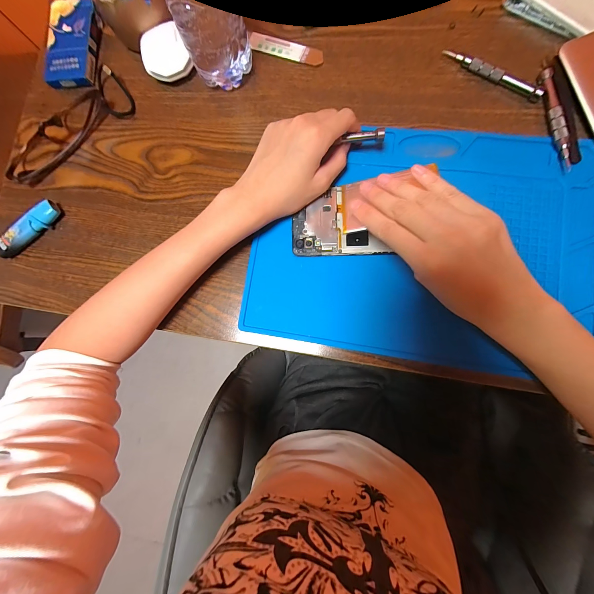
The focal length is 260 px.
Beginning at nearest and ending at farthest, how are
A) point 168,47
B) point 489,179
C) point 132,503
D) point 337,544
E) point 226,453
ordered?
point 337,544 → point 489,179 → point 168,47 → point 226,453 → point 132,503

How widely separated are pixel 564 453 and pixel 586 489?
0.156 ft

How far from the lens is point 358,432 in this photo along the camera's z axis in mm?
390

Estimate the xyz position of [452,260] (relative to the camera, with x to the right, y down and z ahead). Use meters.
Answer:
(0.102, -0.024, 0.170)

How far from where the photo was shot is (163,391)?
3.529 feet

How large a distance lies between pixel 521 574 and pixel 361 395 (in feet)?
1.23

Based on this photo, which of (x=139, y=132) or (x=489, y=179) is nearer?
(x=489, y=179)

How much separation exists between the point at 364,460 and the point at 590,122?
435 millimetres

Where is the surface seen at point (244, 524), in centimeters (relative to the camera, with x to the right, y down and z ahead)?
(-4.5, 19.8, 22.6)

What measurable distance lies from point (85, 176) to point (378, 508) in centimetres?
52.1

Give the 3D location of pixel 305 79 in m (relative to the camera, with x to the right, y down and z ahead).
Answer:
(0.010, -0.243, 0.289)

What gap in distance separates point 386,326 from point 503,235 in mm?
114

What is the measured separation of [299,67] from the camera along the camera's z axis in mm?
291

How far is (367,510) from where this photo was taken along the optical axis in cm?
29.6

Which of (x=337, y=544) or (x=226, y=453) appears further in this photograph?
(x=226, y=453)

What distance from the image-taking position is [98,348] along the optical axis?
0.745 feet

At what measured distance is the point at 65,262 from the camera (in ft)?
0.97

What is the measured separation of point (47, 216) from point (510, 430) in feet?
2.61

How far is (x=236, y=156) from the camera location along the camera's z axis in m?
0.29

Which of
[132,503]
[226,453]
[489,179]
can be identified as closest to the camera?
[489,179]

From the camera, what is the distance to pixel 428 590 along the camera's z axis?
0.21m

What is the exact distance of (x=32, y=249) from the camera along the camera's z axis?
0.30 m

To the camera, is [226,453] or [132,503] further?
[132,503]
